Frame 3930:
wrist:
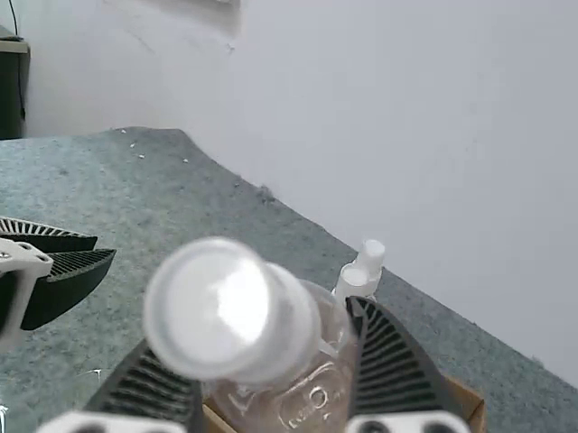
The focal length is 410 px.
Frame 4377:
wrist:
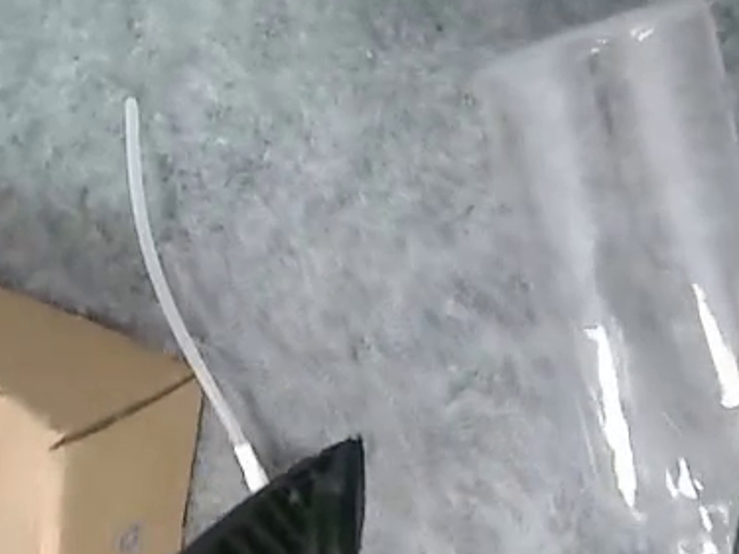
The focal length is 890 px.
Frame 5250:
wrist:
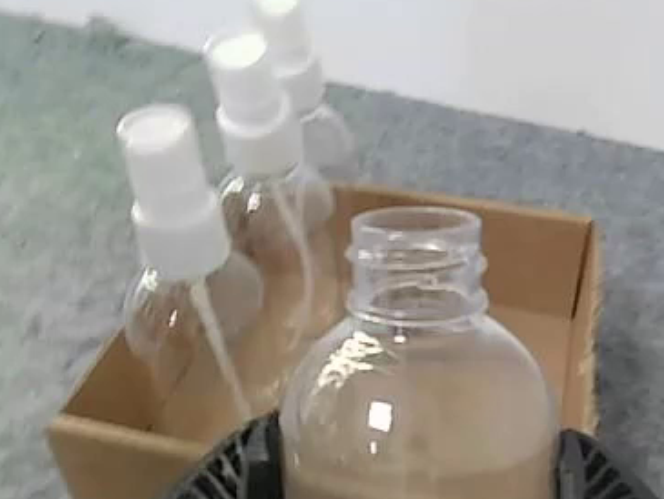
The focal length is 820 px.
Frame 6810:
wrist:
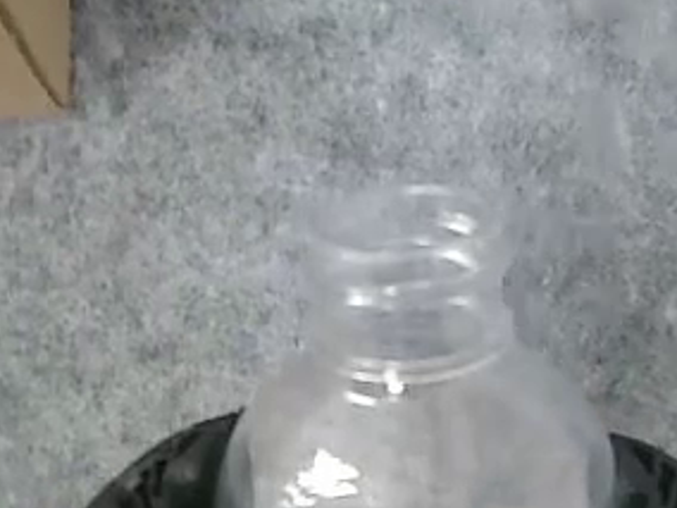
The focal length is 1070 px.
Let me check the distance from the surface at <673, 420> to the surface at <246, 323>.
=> Roughly 8.2 cm
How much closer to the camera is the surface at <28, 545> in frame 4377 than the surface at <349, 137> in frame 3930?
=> 26.7 cm
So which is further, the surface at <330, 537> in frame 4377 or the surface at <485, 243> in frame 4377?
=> The surface at <485, 243> in frame 4377
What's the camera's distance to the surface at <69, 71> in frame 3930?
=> Roughly 98.9 cm
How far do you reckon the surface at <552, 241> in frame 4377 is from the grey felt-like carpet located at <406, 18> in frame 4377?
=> Roughly 5.9 cm
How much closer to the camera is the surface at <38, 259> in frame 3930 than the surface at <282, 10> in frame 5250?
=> 10.1 cm
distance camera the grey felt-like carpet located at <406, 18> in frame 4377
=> Roughly 20.1 cm
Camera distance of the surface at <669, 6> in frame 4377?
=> Roughly 18.0 cm
